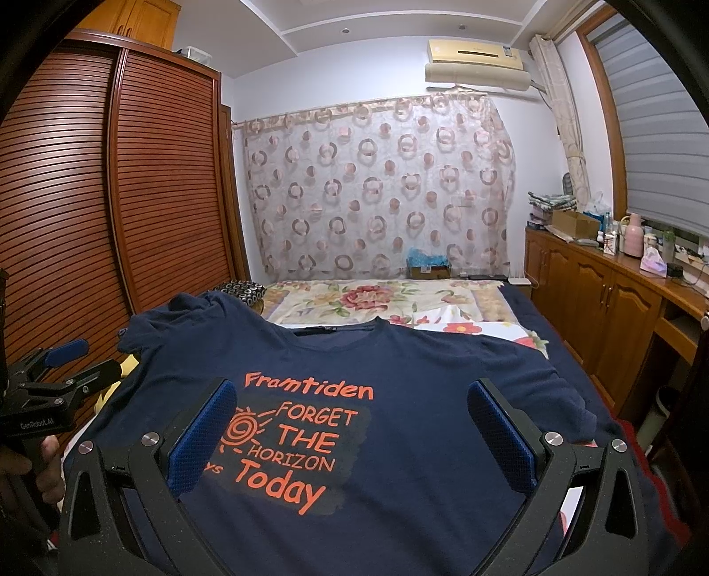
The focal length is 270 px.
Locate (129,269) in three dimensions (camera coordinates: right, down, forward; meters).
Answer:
(-0.814, -0.123, 0.760)

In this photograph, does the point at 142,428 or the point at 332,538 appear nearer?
the point at 332,538

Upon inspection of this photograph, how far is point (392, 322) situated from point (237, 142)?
81.76 inches

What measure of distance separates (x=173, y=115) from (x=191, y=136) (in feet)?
0.527

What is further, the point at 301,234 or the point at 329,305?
the point at 301,234

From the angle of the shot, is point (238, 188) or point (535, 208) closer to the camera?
point (535, 208)

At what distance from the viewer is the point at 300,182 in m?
2.060

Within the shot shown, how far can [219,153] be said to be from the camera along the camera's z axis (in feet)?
3.994

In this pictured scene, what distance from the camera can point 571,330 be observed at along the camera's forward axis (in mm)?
1236

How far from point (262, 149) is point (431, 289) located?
180.2 cm

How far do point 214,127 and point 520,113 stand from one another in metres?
2.160

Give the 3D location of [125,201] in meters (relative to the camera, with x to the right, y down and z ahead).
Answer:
(-0.839, -0.375, 0.707)

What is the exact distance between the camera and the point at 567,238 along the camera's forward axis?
1.244m

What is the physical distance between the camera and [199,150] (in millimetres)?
1070

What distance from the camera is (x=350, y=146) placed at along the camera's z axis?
6.199ft

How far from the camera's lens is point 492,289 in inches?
52.98

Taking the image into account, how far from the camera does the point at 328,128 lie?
6.074ft
